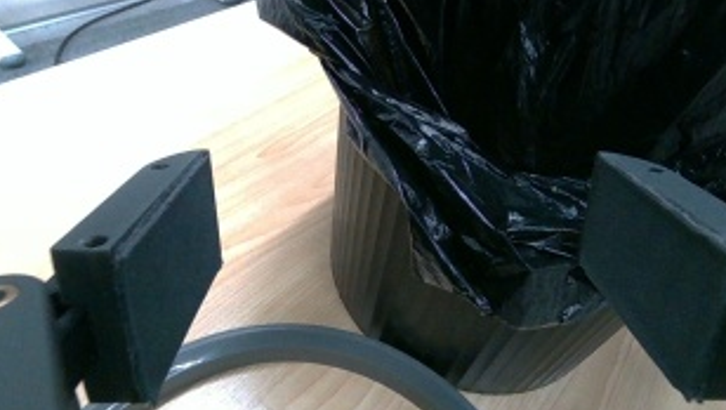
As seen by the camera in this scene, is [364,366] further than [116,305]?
Yes

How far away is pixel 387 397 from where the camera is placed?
29.5 cm

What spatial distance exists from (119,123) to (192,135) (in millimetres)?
61

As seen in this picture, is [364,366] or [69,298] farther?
[364,366]

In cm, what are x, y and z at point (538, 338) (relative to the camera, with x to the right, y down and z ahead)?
(8.6, 6.5, 24.8)

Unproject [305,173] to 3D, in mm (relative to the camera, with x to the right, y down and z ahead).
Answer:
(-46, -26, 415)

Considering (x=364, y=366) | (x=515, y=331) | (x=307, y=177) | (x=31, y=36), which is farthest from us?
(x=31, y=36)

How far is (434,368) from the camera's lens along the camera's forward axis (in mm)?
293

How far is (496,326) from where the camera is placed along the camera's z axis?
0.249 meters

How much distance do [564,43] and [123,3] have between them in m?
1.965

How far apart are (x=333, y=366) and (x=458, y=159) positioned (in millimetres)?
181

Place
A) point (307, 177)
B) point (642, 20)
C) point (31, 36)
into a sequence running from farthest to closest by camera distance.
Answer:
1. point (31, 36)
2. point (307, 177)
3. point (642, 20)

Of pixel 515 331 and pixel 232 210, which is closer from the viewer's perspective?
pixel 515 331

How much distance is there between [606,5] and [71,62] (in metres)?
0.472

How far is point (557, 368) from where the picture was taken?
0.285 metres

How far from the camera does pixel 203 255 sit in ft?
0.331

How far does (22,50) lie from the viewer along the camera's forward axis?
151.7cm

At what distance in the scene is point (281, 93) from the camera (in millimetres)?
488

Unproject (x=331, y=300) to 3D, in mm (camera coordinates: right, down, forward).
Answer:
(-21, 62, 336)

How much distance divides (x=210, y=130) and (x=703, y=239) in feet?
1.341

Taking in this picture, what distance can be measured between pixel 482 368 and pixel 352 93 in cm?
17.8

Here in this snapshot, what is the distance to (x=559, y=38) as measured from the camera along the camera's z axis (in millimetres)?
176

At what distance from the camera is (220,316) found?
316 mm
